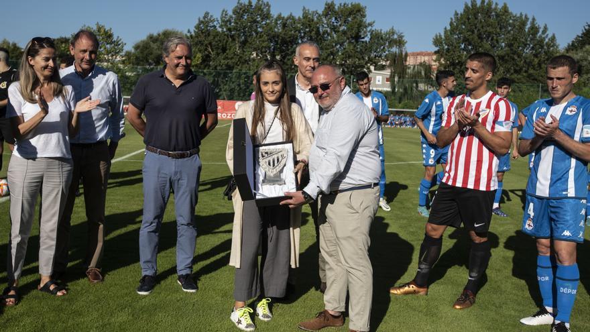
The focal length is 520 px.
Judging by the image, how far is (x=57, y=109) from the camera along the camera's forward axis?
14.3ft

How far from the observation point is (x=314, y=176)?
3711 mm

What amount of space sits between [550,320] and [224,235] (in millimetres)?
3946

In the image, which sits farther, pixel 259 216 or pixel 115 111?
pixel 115 111

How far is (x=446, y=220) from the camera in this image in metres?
4.83

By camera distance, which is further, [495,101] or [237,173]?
[495,101]

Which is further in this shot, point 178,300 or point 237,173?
point 178,300

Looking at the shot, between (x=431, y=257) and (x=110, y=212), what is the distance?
4968mm

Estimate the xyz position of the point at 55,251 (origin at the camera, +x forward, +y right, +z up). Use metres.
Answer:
(4.87, -2.22, -0.80)

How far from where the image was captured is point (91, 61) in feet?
16.1

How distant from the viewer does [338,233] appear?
3943mm

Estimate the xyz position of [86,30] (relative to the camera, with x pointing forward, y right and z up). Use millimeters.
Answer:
(5016, -1995, 1294)

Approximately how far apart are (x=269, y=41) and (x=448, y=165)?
231 feet

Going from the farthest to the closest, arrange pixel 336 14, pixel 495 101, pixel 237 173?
pixel 336 14, pixel 495 101, pixel 237 173

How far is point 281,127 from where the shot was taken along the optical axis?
4.32 metres

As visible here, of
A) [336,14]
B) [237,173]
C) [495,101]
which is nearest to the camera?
[237,173]

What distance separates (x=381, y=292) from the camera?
502 cm

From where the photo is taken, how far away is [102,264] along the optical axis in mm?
5488

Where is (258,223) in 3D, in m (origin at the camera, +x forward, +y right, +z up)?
(4.28, -0.30, -0.46)

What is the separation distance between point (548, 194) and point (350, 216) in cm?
172

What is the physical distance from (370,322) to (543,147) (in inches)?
81.1

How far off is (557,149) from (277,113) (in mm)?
2310

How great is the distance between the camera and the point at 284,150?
4.00 m
